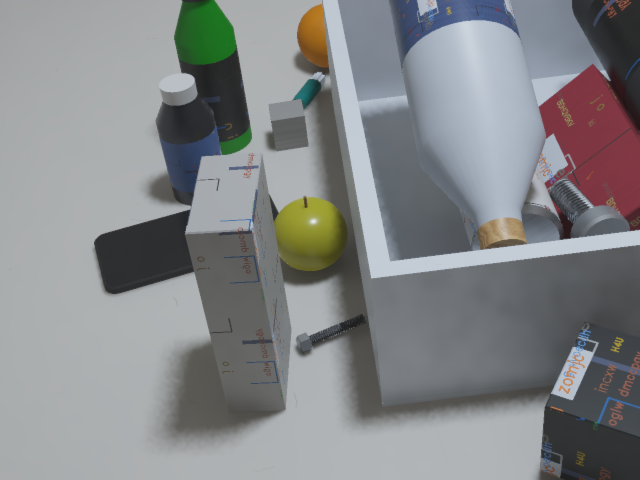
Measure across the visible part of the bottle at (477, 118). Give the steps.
Real size ≈ 8.6 cm
Edge pixels: (413, 130), (538, 107)
Size in pixels = sqrt((538 - 413)^2 + (130 - 107)^2) = 127 px
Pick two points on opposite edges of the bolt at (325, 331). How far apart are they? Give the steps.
Real size ≈ 5.5 cm
Edge pixels: (298, 345), (362, 314)
Size in pixels = sqrt((362 - 298)^2 + (345 - 314)^2) = 71 px
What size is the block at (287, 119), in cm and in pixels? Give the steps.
Real size ≈ 4.5 cm
Edge pixels: (285, 101), (292, 148)
Size in pixels = sqrt((292 - 285)^2 + (148 - 101)^2) = 48 px
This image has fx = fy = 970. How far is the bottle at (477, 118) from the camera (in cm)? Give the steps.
Depth = focal length * real size / size in pixels = 970 * 8.6 / 127 = 65.7 cm
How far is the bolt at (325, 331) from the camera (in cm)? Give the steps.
Depth = focal length * real size / size in pixels = 970 * 5.5 / 71 = 75.1 cm
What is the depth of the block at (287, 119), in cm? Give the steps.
Depth = focal length * real size / size in pixels = 970 * 4.5 / 48 = 90.9 cm
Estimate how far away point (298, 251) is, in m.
0.744
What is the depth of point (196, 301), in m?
0.763
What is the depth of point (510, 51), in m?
0.660
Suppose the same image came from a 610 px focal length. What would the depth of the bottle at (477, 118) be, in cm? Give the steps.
Depth = focal length * real size / size in pixels = 610 * 8.6 / 127 = 41.3 cm
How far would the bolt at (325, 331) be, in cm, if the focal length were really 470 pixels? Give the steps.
Depth = focal length * real size / size in pixels = 470 * 5.5 / 71 = 36.4 cm
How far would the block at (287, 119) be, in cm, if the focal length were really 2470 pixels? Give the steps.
Depth = focal length * real size / size in pixels = 2470 * 4.5 / 48 = 231.6 cm
